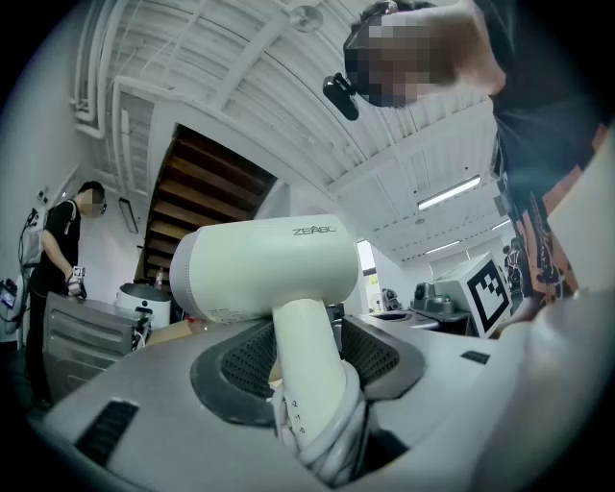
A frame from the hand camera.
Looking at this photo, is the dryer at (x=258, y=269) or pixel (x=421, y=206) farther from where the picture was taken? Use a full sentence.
In terms of distance to the camera, between the dryer at (x=258, y=269) and pixel (x=421, y=206) the larger belongs to pixel (x=421, y=206).
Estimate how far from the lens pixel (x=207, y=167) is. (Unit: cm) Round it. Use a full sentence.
The range from the camera to pixel (x=207, y=167) is 134 cm.
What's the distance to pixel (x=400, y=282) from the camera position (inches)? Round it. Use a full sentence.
Relative to the camera, pixel (x=400, y=282) sits at a depth of 198 in.
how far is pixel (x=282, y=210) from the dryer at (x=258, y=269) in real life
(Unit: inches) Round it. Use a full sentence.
A straight line from the dryer at (x=258, y=269) to pixel (x=282, y=210) would be 64 in long.
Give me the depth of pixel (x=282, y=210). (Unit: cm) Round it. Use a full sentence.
Seen from the camera, pixel (x=282, y=210) lies at a depth of 162 cm.
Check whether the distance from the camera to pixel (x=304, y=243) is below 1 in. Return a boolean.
False
